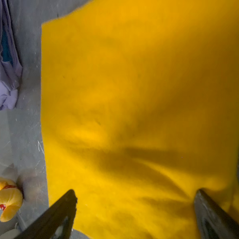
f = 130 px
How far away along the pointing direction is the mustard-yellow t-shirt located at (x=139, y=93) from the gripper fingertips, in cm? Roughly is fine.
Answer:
4 cm
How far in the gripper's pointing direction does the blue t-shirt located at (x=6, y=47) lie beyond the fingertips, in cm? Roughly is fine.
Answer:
30 cm
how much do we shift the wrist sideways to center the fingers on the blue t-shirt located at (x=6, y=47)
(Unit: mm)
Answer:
Left: 323 mm
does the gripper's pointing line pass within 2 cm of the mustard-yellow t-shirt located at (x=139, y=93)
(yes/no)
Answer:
No
